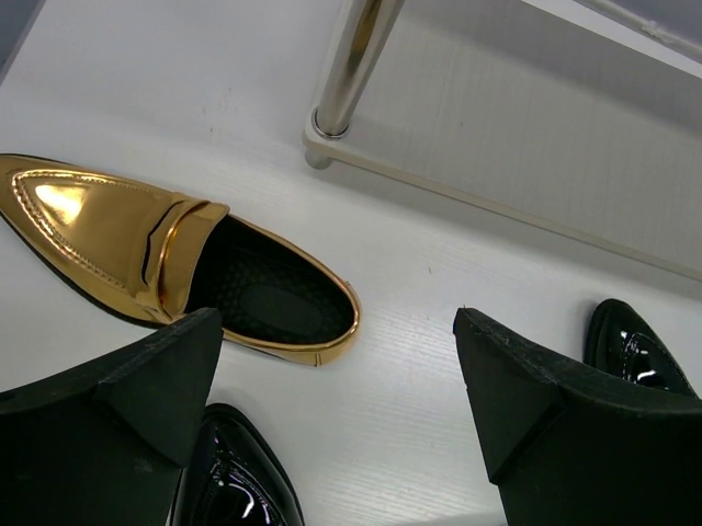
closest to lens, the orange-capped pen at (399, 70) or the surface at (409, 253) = not in view
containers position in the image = not visible
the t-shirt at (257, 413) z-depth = not in this picture
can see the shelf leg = 1
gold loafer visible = 1
